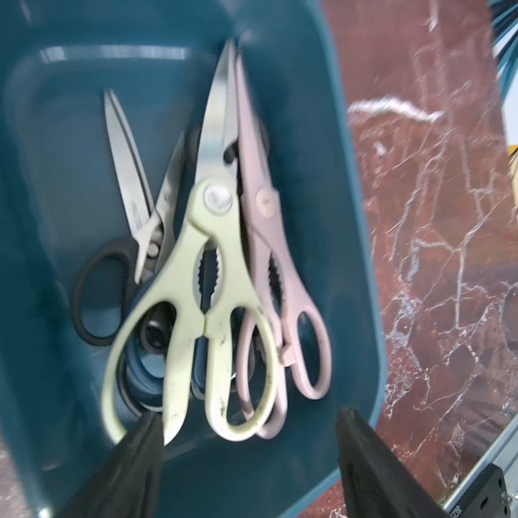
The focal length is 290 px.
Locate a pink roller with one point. can't see any pink roller
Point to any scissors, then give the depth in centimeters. [216, 202], 15.0cm
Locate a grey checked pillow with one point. not in frame
